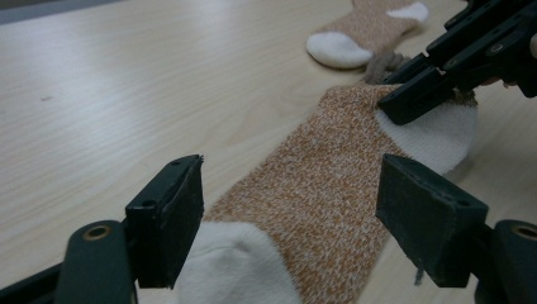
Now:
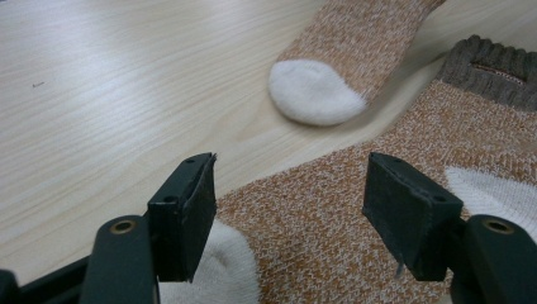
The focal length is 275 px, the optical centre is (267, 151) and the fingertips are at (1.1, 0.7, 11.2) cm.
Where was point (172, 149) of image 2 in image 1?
[170, 152]
